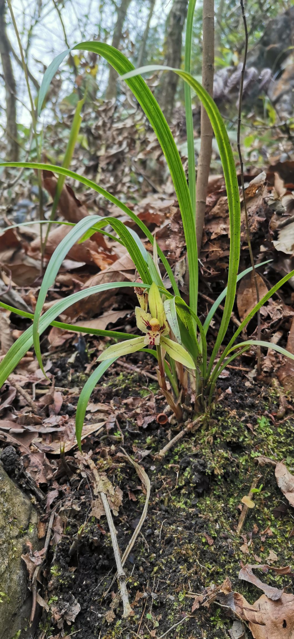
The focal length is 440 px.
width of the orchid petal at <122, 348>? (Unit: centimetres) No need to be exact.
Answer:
1 cm
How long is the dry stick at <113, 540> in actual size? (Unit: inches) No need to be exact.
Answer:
5 in
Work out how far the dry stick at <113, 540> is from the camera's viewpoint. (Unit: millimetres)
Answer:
365 mm
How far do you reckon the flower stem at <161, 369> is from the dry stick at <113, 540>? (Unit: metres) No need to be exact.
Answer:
0.15 m
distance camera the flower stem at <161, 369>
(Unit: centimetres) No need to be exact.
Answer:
37 cm
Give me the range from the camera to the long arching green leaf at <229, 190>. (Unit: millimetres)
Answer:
357 mm
